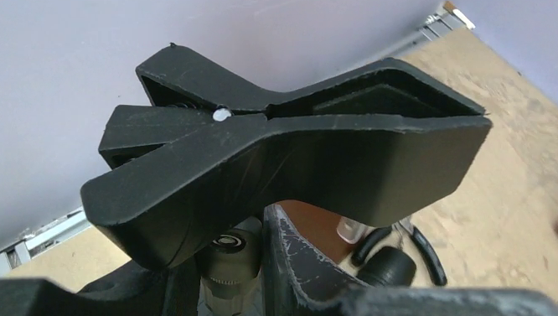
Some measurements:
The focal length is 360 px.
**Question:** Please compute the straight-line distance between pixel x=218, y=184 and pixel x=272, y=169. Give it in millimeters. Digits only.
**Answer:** 13

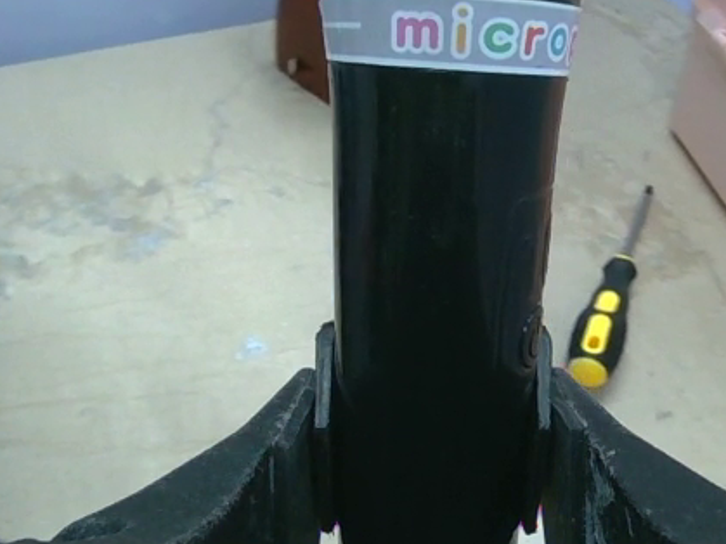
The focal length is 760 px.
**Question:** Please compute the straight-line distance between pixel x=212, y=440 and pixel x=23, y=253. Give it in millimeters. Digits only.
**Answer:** 183

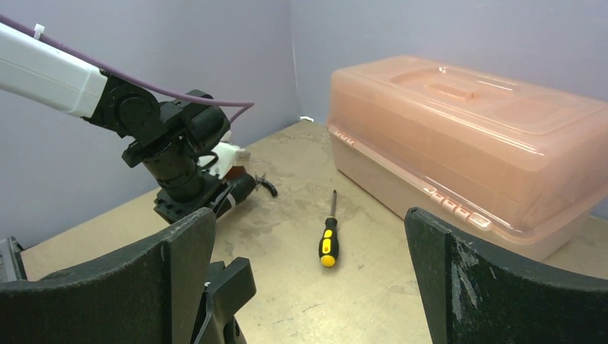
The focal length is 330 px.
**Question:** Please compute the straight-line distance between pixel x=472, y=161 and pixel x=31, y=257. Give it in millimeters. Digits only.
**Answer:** 718

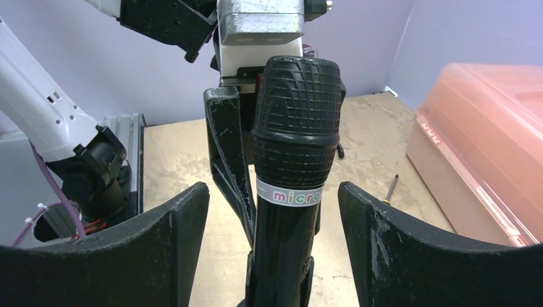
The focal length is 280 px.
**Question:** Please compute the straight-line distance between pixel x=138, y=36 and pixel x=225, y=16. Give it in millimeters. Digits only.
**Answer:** 551

